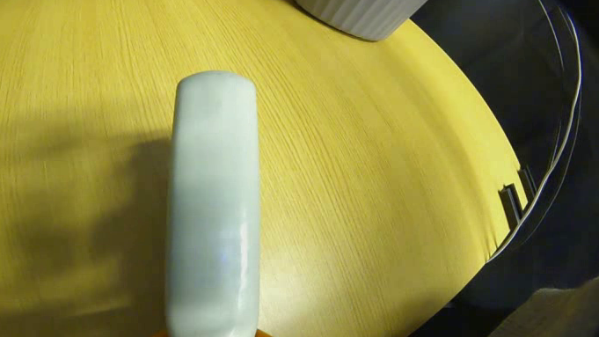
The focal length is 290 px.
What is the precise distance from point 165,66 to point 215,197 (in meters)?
0.183

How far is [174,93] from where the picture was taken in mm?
210

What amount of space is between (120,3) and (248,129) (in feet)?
0.968

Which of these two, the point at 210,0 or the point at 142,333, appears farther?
the point at 210,0

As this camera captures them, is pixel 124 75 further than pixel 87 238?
Yes

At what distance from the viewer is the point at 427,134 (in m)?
0.338

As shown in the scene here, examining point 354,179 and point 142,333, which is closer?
point 142,333

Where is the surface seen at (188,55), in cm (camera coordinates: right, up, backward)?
(-9.4, 12.4, -23.2)

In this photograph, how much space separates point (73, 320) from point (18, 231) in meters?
0.083

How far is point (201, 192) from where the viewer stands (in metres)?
0.104

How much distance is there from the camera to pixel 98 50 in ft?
0.648

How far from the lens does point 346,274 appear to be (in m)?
0.211

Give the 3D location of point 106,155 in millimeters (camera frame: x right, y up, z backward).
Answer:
(-135, 15, -166)

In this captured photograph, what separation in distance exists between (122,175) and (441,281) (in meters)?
0.327

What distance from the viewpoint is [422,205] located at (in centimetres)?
28.0

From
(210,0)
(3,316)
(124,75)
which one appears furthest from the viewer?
(210,0)

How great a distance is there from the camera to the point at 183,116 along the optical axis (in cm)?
11.4

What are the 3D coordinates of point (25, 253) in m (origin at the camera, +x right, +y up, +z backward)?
(-0.177, -0.061, -0.112)

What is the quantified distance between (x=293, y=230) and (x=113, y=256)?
0.426 ft

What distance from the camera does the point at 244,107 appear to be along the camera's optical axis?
0.126m

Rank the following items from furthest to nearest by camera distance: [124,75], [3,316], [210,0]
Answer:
[210,0] → [124,75] → [3,316]

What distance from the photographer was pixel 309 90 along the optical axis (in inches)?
10.73

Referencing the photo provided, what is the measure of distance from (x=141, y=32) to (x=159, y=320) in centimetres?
29.9
